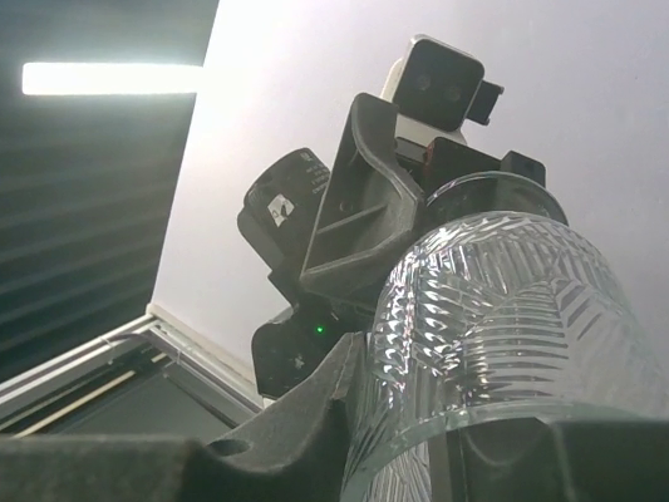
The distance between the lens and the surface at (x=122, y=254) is 2746 millimeters.
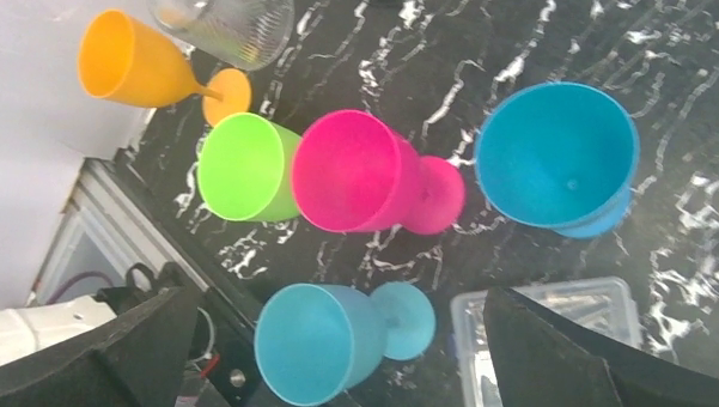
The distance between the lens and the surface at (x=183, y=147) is 657 millimeters.
